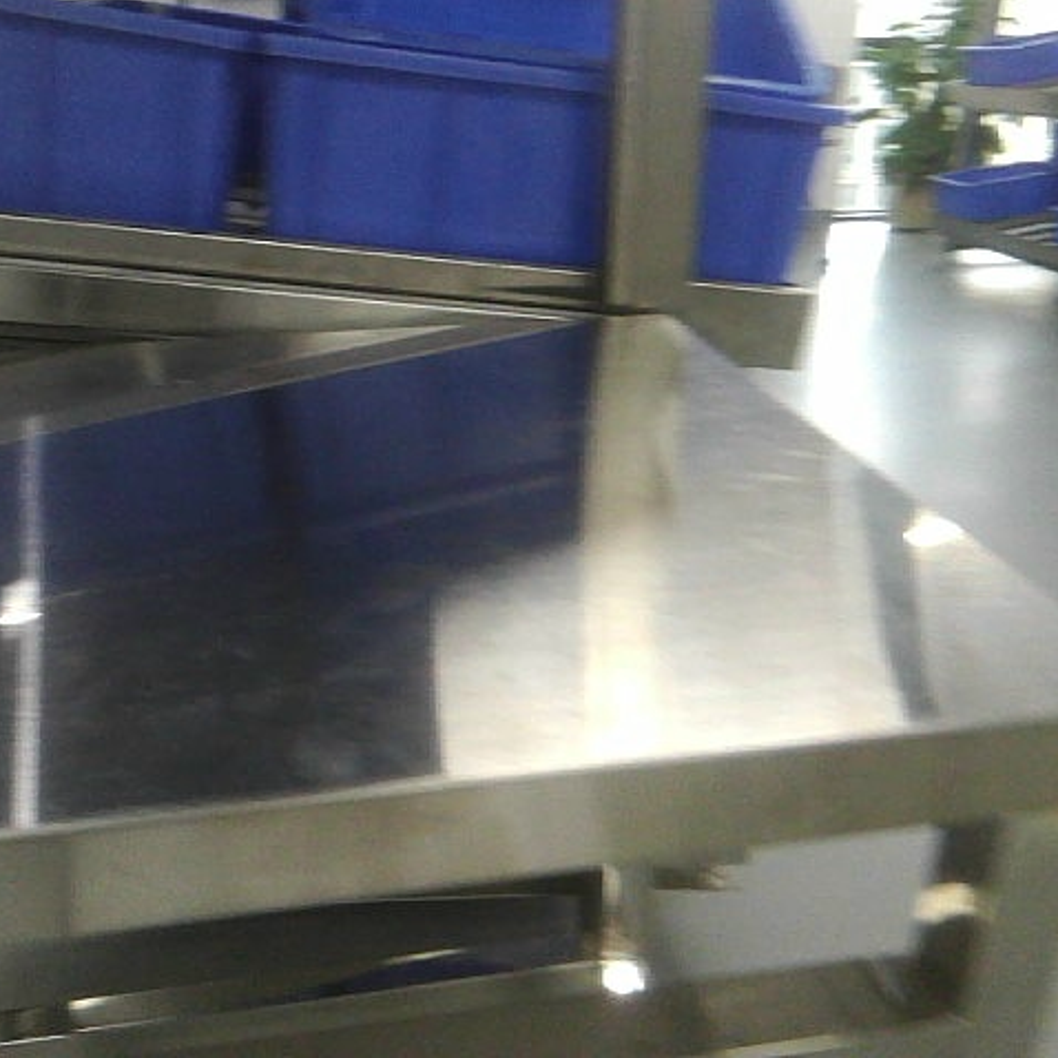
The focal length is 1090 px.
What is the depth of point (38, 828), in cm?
29.7
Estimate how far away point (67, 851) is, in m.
0.30
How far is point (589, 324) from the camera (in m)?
0.88
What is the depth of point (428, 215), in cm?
89.1
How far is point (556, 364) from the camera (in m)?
0.96
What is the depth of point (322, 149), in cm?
85.2
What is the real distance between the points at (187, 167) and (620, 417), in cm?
39.9
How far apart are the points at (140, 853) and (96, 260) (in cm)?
62.2
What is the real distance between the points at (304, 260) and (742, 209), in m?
0.38
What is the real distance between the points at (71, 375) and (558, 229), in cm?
40.2
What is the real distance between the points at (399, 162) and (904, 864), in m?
1.06
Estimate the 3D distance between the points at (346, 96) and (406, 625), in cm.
57.8
